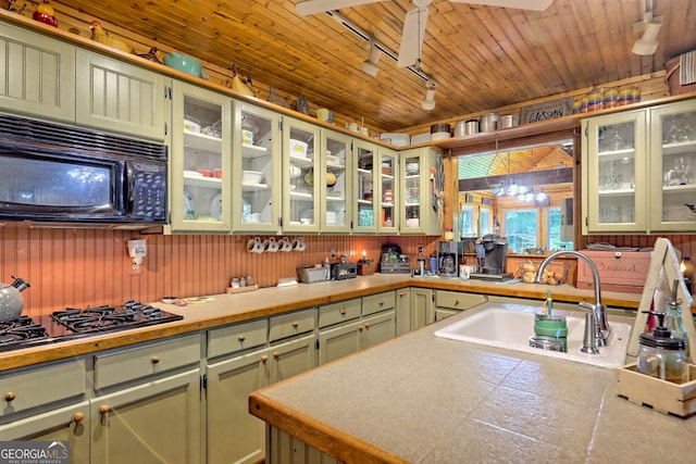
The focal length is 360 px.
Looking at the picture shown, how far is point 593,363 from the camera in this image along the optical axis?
3.65 feet

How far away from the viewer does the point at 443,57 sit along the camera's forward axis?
2.65 m

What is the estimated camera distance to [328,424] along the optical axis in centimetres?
78

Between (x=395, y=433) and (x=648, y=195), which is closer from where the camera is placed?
(x=395, y=433)

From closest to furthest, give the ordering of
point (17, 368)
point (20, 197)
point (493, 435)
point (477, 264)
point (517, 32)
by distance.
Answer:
point (493, 435)
point (17, 368)
point (20, 197)
point (517, 32)
point (477, 264)

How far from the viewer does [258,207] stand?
2.60 m

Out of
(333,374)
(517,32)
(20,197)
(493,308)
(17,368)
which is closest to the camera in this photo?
(333,374)

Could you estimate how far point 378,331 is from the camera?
302 centimetres

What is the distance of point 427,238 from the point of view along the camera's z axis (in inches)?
159

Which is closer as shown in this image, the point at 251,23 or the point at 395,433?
the point at 395,433

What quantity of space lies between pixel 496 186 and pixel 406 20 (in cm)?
386

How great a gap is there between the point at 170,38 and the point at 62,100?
978mm

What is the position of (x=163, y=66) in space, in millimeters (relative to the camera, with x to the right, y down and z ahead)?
(-1029, -923, 2023)

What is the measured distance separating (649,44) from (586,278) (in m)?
1.65

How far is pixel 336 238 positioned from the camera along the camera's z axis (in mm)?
3621

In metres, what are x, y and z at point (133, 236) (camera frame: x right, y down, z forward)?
(-1.30, 0.03, 2.19)

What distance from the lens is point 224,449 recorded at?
192 cm

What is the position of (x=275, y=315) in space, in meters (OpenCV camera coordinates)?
(-0.44, 0.51, 2.19)

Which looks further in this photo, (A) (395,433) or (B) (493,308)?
(B) (493,308)

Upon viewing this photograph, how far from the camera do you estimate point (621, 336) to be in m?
1.43

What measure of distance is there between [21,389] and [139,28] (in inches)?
82.0

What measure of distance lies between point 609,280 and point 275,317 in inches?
96.2

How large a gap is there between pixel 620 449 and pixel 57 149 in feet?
7.22
